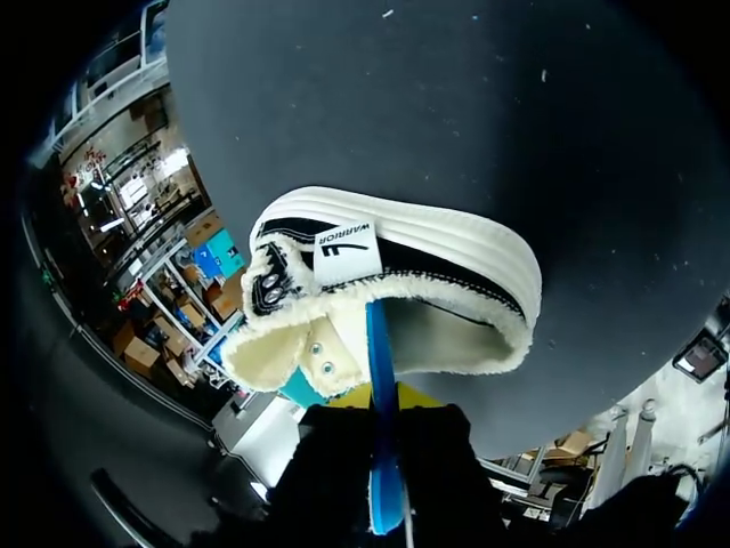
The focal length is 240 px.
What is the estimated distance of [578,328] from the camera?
11.1 centimetres

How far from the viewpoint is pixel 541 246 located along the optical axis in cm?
10.0

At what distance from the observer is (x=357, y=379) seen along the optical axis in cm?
15.0

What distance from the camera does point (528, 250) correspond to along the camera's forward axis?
0.317ft

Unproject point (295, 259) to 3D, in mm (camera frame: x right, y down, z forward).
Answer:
(-48, -18, 130)

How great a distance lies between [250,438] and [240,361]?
13.288 ft

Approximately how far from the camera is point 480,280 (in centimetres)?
9.1

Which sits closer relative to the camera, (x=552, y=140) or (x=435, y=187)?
(x=552, y=140)

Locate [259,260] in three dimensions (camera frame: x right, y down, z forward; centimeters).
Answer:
(-8.2, -2.1, 14.5)

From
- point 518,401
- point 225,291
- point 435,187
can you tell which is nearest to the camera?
point 435,187

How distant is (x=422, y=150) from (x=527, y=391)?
221mm

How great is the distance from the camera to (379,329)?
0.349ft

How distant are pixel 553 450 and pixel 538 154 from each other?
6.567ft

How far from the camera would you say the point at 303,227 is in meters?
0.14

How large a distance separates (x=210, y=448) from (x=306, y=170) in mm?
4568

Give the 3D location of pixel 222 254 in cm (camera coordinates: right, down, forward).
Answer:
(-94.7, -22.5, 119.7)

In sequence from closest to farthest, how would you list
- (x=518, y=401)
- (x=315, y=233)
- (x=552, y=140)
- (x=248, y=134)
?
(x=552, y=140) < (x=315, y=233) < (x=248, y=134) < (x=518, y=401)

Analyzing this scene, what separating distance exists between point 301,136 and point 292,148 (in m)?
0.02

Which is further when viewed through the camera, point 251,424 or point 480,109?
point 251,424

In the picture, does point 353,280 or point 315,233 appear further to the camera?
point 315,233

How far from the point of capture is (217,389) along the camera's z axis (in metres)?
2.97

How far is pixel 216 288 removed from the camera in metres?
2.34

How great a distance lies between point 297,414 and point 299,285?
11.596ft
